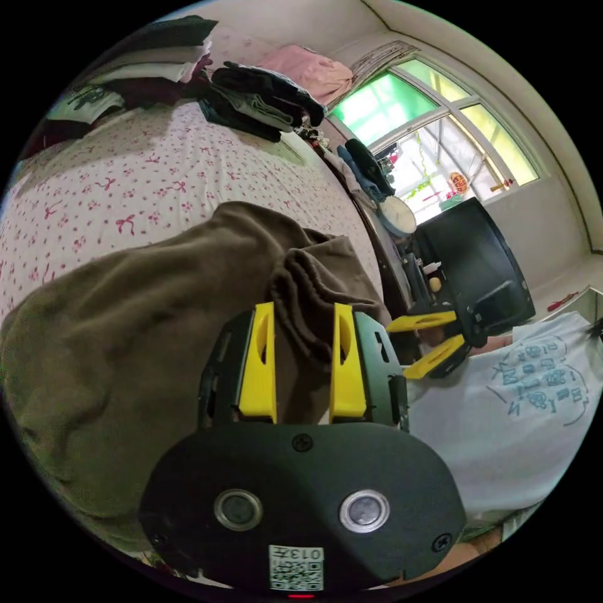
The surface at (213, 185) is how far from the camera?
A. 68.5 centimeters
B. 38.7 centimeters
C. 121.3 centimeters
D. 21.8 centimeters
D. 21.8 centimeters
Depth reading at the surface at (274, 430)?
A. 2.1 centimeters
B. 4.9 centimeters
C. 3.2 centimeters
B. 4.9 centimeters
Of the surface at (188, 267) and the surface at (284, 227), which one is farther from the camera?
A. the surface at (284, 227)
B. the surface at (188, 267)
A. the surface at (284, 227)
how far away is the surface at (202, 190) from the camera in this shot
A. 4.9 centimeters
B. 10.0 centimeters
C. 20.2 centimeters
D. 40.8 centimeters
C. 20.2 centimeters
the camera and the surface at (240, 254) more than 9.6 centimeters apart?
A. No
B. Yes
B. Yes
the depth at the surface at (255, 164)?
A. 31.3 centimeters
B. 62.0 centimeters
A. 31.3 centimeters
Judging from the image, how far is the surface at (188, 267) from the surface at (284, 227)?
A. 34.5 centimeters
B. 23.7 centimeters
C. 16.3 centimeters
D. 50.2 centimeters
C. 16.3 centimeters
how far the surface at (213, 185) from the surface at (274, 430)
A. 31.6 centimeters
B. 99.6 centimeters
C. 56.1 centimeters
D. 17.8 centimeters
A. 31.6 centimeters
